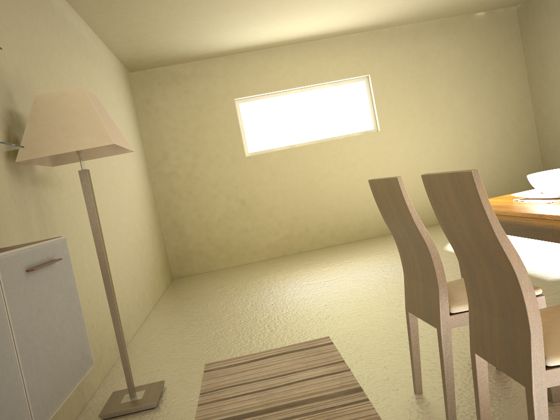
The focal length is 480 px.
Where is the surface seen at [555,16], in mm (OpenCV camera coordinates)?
(3706, -2604, 6514)

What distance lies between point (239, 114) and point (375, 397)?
540 centimetres

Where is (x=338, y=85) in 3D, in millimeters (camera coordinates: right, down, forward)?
(864, -1846, 7194)

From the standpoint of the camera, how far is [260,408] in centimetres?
240

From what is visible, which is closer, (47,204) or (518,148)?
(47,204)

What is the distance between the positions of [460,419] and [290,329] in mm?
1751

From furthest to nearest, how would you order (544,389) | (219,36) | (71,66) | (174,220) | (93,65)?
(174,220)
(219,36)
(93,65)
(71,66)
(544,389)

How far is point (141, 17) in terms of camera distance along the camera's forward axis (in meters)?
4.95

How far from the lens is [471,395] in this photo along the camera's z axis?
2139 millimetres

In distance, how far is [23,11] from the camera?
10.4ft

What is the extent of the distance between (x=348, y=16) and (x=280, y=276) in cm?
342

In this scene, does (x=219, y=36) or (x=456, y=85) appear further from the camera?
(x=456, y=85)

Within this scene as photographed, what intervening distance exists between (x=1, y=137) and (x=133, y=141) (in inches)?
144

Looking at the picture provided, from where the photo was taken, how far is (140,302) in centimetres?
476

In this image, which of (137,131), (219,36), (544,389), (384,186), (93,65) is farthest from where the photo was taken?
(137,131)

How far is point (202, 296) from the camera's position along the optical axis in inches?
214

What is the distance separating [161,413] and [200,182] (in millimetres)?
4654

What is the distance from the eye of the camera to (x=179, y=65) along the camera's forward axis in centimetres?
687

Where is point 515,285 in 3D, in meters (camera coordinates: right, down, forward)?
(0.65, 0.21, 1.33)

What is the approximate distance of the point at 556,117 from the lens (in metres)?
6.89

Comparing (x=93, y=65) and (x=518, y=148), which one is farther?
(x=518, y=148)

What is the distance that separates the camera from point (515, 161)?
24.3ft

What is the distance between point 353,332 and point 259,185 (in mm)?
4045
